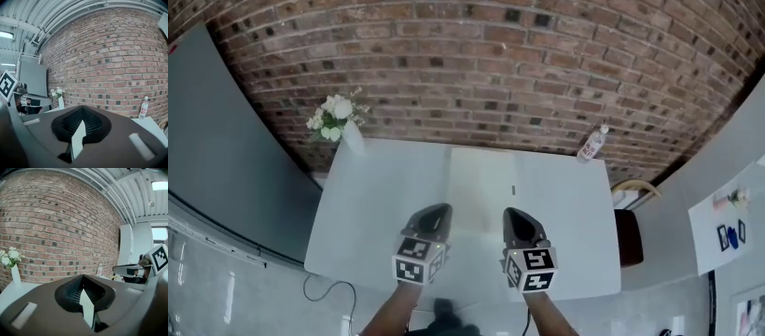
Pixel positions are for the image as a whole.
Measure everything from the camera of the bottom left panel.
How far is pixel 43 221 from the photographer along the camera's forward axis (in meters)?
0.327

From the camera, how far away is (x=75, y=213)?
472mm

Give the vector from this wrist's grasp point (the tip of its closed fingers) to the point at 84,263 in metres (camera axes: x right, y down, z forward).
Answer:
(-0.002, 0.097, 0.491)

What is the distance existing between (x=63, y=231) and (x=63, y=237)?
68mm

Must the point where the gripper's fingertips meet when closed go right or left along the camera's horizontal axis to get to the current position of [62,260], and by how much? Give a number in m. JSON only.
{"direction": "left", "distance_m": 0.218}

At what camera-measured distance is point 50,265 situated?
15.68 inches

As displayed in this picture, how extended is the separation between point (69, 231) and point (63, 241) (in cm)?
12.4

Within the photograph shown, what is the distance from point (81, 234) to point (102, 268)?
0.676 m

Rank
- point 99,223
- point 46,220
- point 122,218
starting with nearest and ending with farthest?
point 46,220, point 99,223, point 122,218

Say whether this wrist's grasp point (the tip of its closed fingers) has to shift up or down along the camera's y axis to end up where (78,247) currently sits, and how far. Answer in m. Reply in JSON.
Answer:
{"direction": "up", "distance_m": 0.101}

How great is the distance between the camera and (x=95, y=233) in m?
0.657

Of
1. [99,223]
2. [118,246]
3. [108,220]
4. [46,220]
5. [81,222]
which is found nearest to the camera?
[46,220]

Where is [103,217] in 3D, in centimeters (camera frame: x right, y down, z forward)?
(34.7, -61.5, 73.8)

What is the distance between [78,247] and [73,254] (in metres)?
0.095

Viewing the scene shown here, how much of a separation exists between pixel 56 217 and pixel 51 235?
184 mm

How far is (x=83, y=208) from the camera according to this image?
522 millimetres

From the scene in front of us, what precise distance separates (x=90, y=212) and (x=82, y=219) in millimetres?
200

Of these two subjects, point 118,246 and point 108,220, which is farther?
point 118,246

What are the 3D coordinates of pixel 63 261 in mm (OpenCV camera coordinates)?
(-200, 97, 468)

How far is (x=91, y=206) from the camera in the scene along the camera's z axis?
0.585 meters

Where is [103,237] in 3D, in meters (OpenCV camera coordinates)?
(0.326, -0.240, 0.762)

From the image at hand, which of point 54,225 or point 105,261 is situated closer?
point 54,225

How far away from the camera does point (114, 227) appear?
3.191ft

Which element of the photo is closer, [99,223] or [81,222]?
[81,222]

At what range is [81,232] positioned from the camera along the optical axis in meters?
0.544

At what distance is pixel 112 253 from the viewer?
95.7cm

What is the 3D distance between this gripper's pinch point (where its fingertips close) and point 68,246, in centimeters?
41.7
